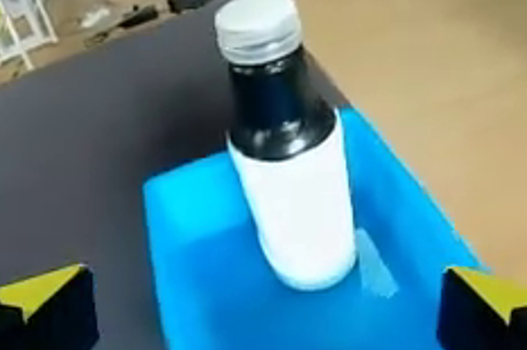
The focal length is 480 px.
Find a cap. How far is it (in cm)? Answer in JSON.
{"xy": [256, 25], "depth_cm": 21.7}
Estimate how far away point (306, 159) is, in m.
0.25
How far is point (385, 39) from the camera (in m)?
2.03
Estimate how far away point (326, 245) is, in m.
0.29
